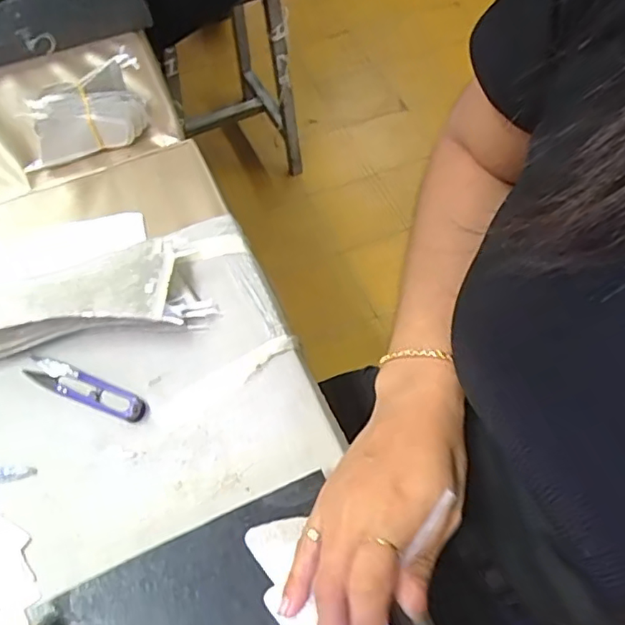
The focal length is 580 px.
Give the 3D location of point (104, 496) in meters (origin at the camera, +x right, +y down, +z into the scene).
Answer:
(-0.142, 0.125, 0.377)

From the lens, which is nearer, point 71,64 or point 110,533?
point 110,533

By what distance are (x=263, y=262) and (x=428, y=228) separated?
978 mm

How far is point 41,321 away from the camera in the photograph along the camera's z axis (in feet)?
1.317

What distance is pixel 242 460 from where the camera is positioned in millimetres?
391

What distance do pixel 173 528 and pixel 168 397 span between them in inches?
3.72

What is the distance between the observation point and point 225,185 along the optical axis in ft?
4.684

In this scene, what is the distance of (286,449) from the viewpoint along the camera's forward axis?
0.396 m

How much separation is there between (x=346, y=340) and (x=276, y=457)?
0.982 metres

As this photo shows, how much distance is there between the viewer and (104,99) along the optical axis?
1.720ft

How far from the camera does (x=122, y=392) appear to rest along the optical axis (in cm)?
41.0

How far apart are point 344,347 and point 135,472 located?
0.999 m

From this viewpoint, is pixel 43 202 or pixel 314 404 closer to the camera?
pixel 314 404

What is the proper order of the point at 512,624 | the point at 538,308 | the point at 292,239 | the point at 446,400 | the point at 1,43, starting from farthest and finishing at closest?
1. the point at 292,239
2. the point at 1,43
3. the point at 512,624
4. the point at 446,400
5. the point at 538,308

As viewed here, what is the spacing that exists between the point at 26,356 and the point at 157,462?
13.3 cm

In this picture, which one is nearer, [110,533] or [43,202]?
[110,533]

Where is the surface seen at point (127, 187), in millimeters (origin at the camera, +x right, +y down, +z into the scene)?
(-172, -116, 527)

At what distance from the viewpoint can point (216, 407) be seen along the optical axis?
41.3 cm

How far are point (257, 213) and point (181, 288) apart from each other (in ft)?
3.230

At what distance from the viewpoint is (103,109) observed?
0.522 m

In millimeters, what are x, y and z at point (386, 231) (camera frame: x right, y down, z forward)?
(180, -198, 1451)

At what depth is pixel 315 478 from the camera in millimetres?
367

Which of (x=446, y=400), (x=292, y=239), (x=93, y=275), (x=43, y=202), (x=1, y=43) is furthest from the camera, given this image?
(x=292, y=239)
